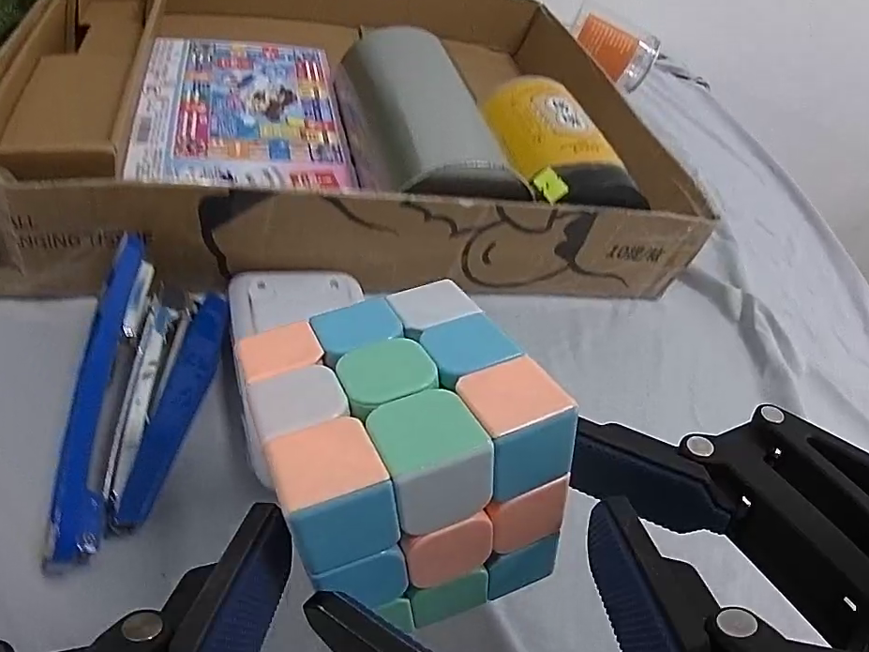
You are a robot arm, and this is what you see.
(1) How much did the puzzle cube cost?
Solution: The photo doesn't show what the cube cost, so I can't tell.
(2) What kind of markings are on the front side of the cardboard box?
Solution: It has dark printed line drawings and some lettering.
(3) the pastel puzzle cube near (413, 447) how wide
Solution: ~5.8 centimetres
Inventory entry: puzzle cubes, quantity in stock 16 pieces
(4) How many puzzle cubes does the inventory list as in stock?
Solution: 16 pieces
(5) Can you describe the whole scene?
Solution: Black gripper fingers are around a pastel puzzle cube above a surface covered with pale cloth. Behind it is an open cardboard box holding a colourful printed item, a grey rounded object and a yellow and black container. Some blue-handled objects lie to the left.
(6) Farther one, the pastel puzzle cube near (413, 447) or the yellow-labelled can near (552, 137)?
Solution: the yellow-labelled can
